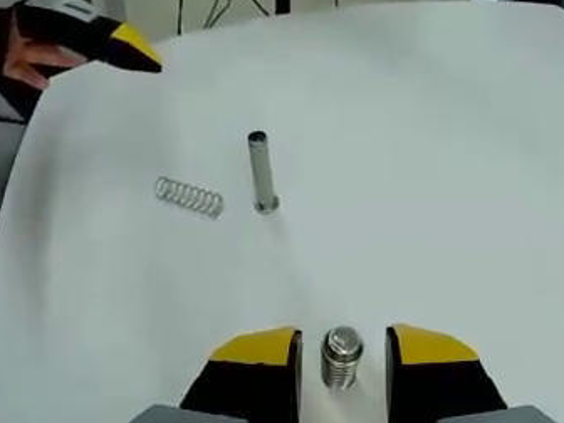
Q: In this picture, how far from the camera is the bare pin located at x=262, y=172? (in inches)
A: 8.5 inches
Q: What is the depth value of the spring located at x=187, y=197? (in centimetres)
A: 25.1 centimetres
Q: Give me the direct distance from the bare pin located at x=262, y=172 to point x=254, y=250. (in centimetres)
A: 4.9 centimetres
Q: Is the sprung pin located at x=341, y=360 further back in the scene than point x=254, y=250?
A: No
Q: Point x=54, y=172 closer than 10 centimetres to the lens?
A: No
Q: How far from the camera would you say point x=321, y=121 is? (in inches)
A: 11.9 inches
